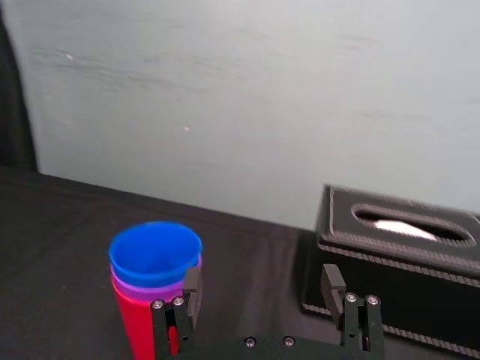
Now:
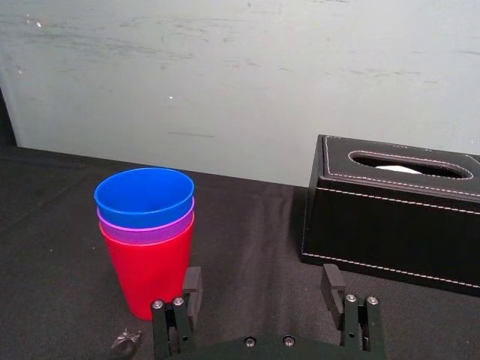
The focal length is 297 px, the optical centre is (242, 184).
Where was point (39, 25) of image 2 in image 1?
[69, 57]
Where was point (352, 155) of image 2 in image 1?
[355, 210]
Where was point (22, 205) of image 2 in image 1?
[39, 238]
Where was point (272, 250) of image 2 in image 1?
[274, 299]
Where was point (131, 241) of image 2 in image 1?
[141, 300]
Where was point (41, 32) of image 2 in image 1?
[70, 63]
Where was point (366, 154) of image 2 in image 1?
[369, 208]
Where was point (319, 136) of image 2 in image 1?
[325, 185]
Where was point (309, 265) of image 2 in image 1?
[309, 317]
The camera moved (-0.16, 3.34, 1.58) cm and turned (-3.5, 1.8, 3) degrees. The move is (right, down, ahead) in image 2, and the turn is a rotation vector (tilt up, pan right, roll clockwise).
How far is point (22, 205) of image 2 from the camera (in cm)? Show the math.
Same point in image 1: (39, 238)
Lens distortion: small
Corrected for the turn = (39, 238) rotated by (3.5, -1.8, -3) degrees = (30, 231)
Shift in y = 231 - 205 = 26 px
Pixels from centre = 231 - 184 = 47 px
Depth = (focal length * move down - pixels from centre * move ahead) / shift = (297 * 3.34 - 47 * 1.58) / 26 = (991.98 - 74.26) / 26 = 917.72 / 26 = 35.3 cm
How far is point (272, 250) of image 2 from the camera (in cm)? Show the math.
Same point in image 1: (274, 299)
Lens distortion: small
Corrected for the turn = (274, 299) rotated by (3.5, -1.8, -3) degrees = (269, 277)
Shift in y = 277 - 250 = 27 px
Pixels from centre = 277 - 184 = 93 px
Depth = (focal length * move down - pixels from centre * move ahead) / shift = (297 * 3.34 - 93 * 1.58) / 27 = (991.98 - 146.94) / 27 = 845.04 / 27 = 31.3 cm
